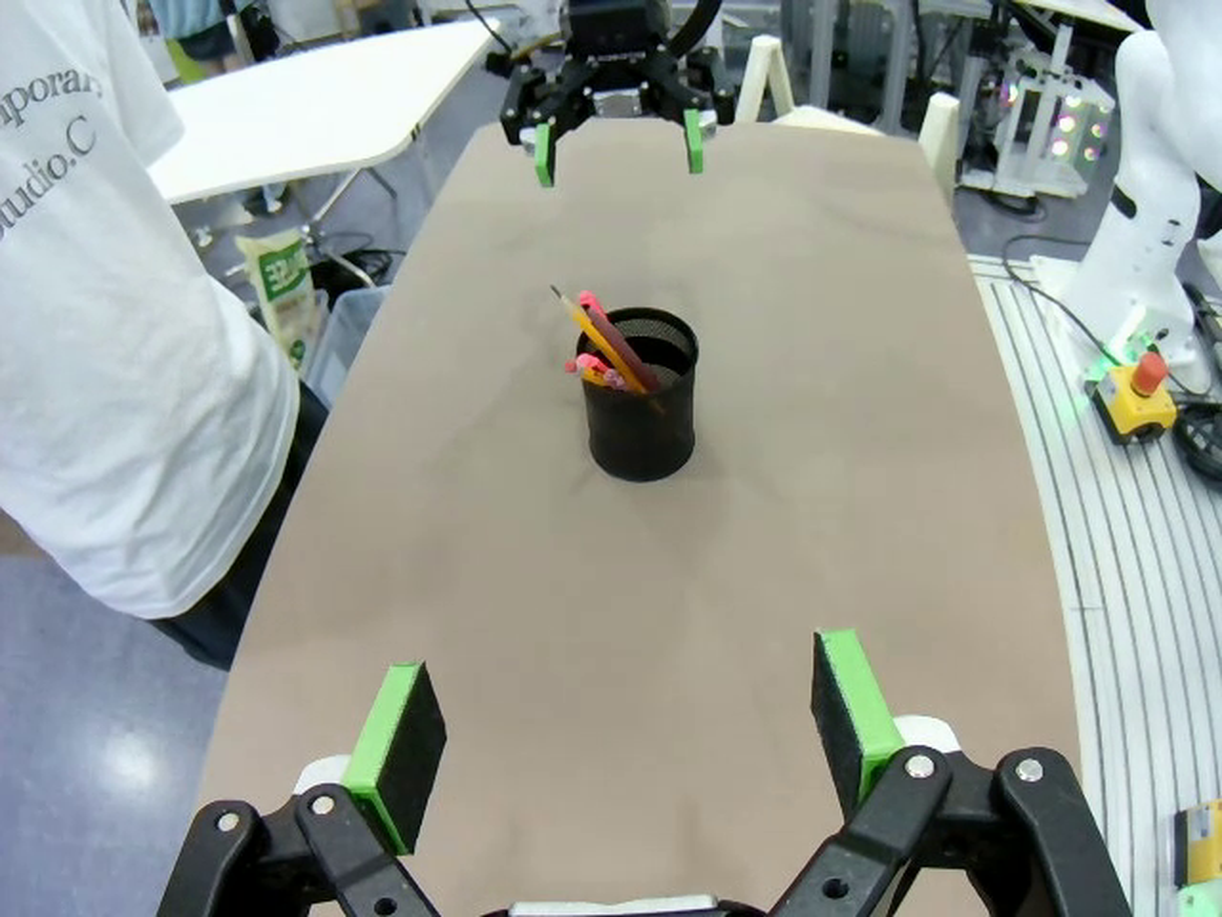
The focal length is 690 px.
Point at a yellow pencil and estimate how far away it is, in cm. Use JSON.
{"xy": [631, 373], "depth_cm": 44.4}
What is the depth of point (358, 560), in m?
0.497
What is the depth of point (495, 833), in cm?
37.9
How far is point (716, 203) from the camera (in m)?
0.722
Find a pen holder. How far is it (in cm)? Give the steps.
Location: (642, 434)
Edges: (635, 480), (643, 308)
Size in pixels = sqrt((643 - 635)**2 + (480 - 308)**2) = 172 px
Physical size ~ 12.5 cm
Depth = focal length * physical size / size in pixels = 690 * 12.5 / 172 = 50.1 cm
